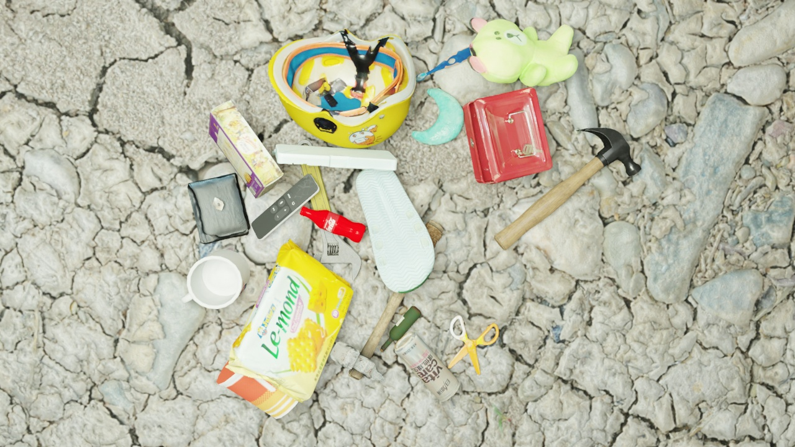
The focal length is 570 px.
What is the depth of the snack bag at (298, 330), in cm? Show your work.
Edges: (297, 245), (235, 372)
Actual span across the view ≈ 24.3 cm
Apparent span = sqrt((297 - 235)^2 + (372 - 245)^2) = 141 px
Depth = focal length * actual span / apparent span = 570 * 24.3 / 141 = 98.2 cm
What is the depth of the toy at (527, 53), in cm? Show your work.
Edges: (470, 49), (577, 59)
Actual span across the view ≈ 19.2 cm
Apparent span = sqrt((577 - 470)^2 + (59 - 49)^2) = 107 px
Depth = focal length * actual span / apparent span = 570 * 19.2 / 107 = 102.3 cm
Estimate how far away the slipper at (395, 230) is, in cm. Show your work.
Edges: (381, 170), (413, 290)
Actual span across the view ≈ 22.3 cm
Apparent span = sqrt((413 - 381)^2 + (290 - 170)^2) = 124 px
Depth = focal length * actual span / apparent span = 570 * 22.3 / 124 = 102.5 cm
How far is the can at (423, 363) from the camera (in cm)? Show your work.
Edges: (400, 338), (453, 395)
Actual span across the view ≈ 14.8 cm
Apparent span = sqrt((453 - 400)^2 + (395 - 338)^2) = 78 px
Depth = focal length * actual span / apparent span = 570 * 14.8 / 78 = 108.2 cm
